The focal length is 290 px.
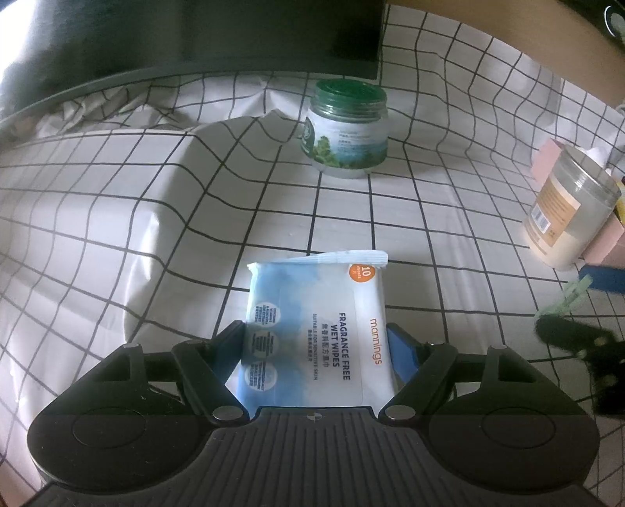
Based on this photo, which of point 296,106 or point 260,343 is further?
point 296,106

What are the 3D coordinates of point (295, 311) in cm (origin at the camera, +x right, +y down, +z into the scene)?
(-0.9, 2.4, 13.3)

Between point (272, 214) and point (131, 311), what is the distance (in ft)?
0.429

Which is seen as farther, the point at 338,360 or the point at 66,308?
the point at 66,308

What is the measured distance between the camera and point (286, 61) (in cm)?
23.9

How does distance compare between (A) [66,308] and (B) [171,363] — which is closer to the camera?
(B) [171,363]

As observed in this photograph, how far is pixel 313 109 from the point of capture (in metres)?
0.235

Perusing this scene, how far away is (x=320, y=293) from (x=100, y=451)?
0.367 feet

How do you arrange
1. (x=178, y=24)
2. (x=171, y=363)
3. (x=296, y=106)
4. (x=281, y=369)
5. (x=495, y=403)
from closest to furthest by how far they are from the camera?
(x=495, y=403) < (x=171, y=363) < (x=281, y=369) < (x=178, y=24) < (x=296, y=106)

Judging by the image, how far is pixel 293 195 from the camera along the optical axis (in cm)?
24.9

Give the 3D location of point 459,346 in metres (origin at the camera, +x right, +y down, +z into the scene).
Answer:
(0.089, 0.054, 0.158)

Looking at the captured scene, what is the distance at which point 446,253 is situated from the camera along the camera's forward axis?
0.697 feet

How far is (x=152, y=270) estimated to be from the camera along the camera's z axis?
6.56 inches

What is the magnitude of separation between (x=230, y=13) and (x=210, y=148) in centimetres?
15.1

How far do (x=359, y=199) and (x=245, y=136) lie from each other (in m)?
0.134

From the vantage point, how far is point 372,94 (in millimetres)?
226

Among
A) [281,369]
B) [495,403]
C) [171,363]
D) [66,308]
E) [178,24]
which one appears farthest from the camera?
[178,24]

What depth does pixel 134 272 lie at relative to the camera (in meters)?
0.167

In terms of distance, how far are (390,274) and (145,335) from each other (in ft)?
0.533

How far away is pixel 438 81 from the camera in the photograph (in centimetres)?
30.1

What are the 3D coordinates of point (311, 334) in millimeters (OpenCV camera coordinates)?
(-1, 33, 125)

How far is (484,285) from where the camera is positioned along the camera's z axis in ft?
0.626

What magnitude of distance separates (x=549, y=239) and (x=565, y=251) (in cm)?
2.3
